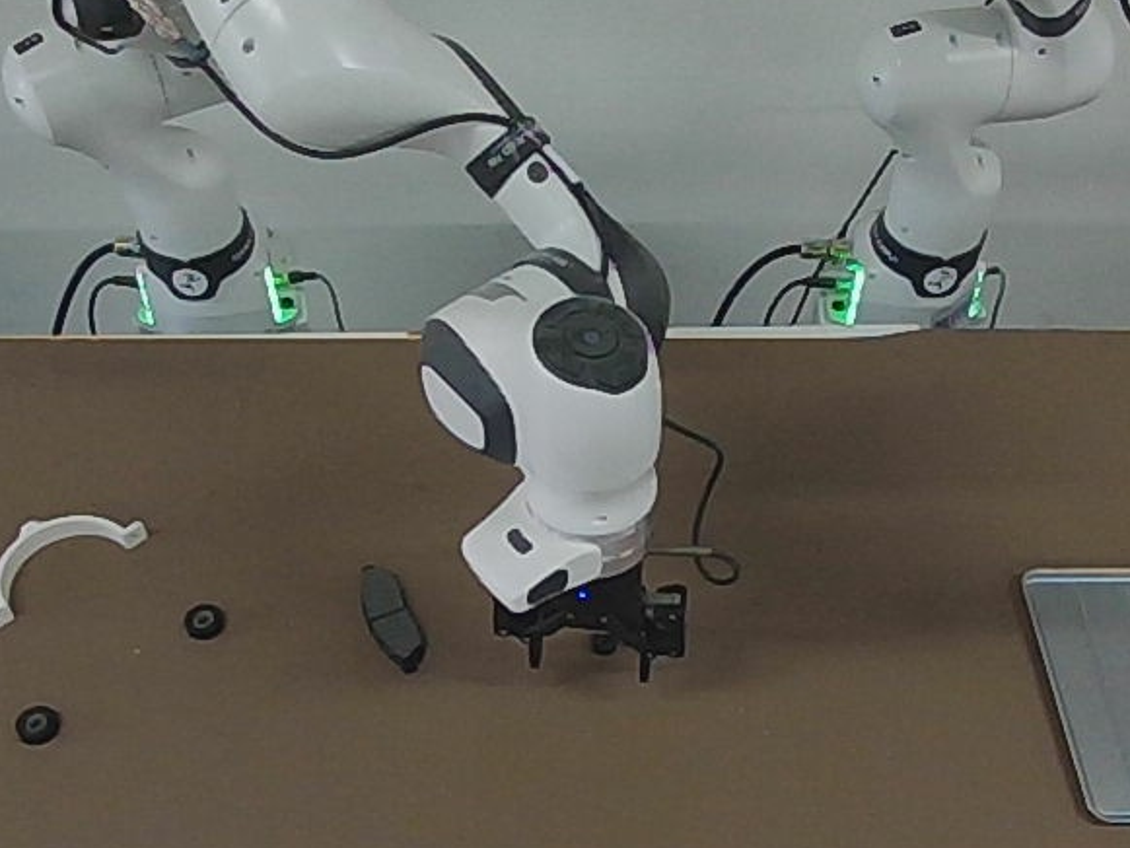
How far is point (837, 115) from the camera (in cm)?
176.1
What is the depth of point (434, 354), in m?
0.758
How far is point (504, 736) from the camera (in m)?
0.970
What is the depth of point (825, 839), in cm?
92.4
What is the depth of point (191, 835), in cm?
91.7
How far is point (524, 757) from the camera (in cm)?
96.3
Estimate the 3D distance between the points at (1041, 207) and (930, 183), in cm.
82.9
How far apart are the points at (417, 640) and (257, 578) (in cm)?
16.1
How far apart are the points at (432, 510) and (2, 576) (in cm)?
37.6
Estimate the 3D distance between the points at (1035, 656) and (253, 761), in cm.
65.6
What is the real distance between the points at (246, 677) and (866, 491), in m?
0.591
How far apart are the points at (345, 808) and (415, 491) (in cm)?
32.4
